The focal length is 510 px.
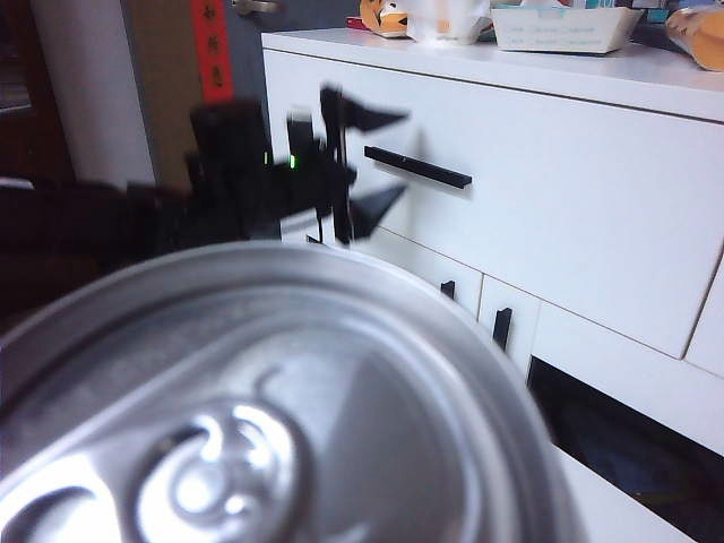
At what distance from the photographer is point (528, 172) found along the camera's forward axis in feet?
1.571

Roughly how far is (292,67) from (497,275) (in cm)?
39.4

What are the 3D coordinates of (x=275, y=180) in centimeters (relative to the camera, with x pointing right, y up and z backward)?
(-8.5, 8.2, -47.2)

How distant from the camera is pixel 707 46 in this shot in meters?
0.418

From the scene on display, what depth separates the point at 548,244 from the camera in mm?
490

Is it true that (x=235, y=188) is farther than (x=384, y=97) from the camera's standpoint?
No

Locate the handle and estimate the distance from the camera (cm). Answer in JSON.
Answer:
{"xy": [417, 166], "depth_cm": 56.6}

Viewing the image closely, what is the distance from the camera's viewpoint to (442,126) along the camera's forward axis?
0.537 meters

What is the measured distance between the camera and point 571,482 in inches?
18.16

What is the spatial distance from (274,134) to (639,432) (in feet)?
1.995

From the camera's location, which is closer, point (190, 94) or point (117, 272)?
point (117, 272)

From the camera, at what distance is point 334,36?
2.240ft

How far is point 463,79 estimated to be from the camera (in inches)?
19.86

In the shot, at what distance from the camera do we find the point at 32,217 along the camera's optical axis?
353mm

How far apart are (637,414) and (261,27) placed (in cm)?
127.3

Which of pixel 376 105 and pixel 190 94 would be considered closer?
pixel 376 105

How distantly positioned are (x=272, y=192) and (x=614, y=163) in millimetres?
293

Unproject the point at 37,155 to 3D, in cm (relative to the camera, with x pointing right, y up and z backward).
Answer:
(-123.4, 42.7, -192.7)
